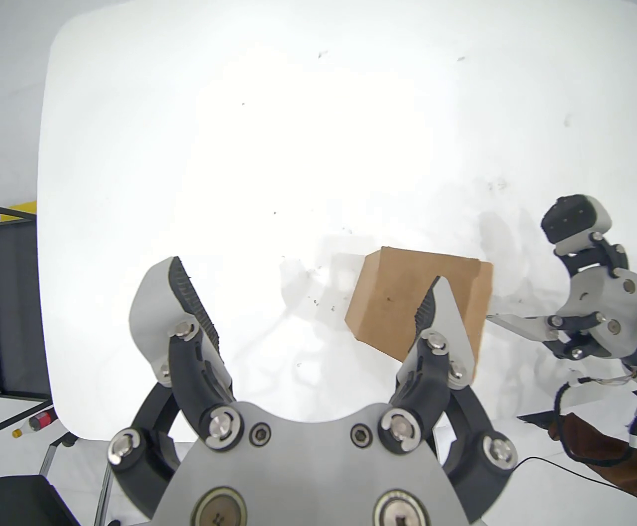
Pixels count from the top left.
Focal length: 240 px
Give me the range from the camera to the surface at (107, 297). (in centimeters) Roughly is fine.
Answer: About 28 cm from the camera.
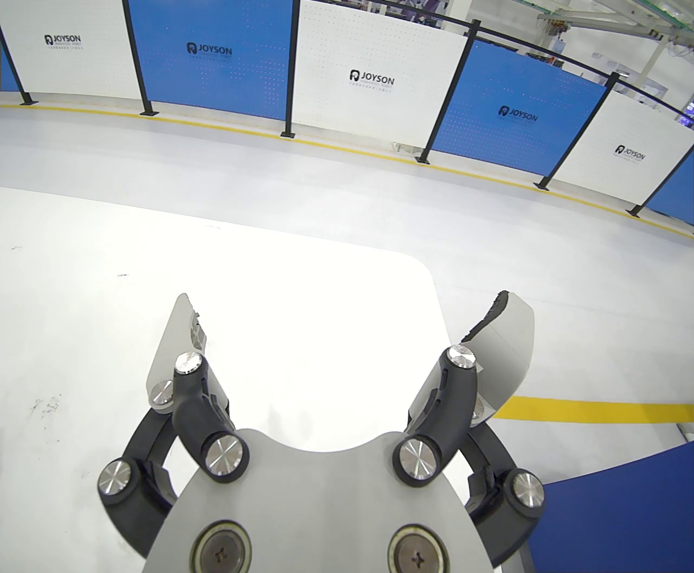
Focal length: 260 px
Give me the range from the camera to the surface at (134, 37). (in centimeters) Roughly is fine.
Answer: About 205 cm from the camera.
